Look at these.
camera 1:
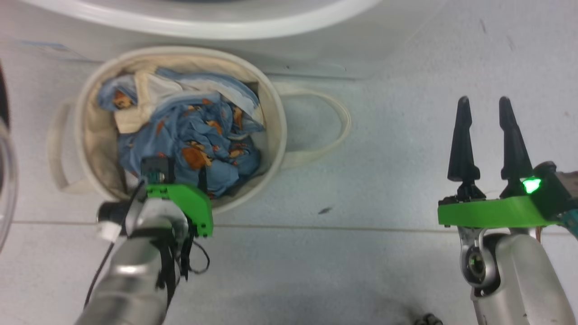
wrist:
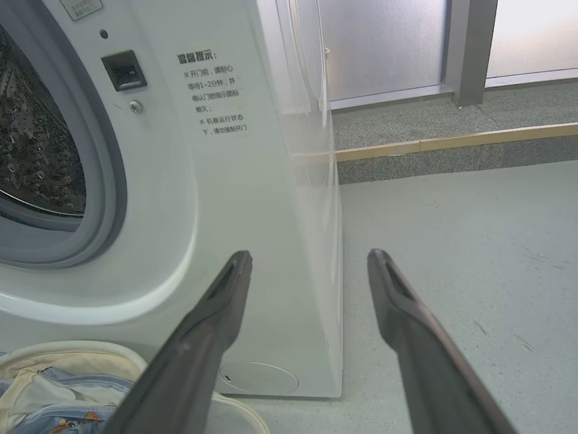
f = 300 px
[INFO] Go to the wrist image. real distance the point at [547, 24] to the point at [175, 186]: 49.5 inches
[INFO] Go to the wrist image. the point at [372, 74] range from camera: 40.8 inches
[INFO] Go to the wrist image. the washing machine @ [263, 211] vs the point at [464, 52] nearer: the washing machine @ [263, 211]
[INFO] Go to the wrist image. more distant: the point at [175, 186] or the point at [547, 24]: the point at [547, 24]
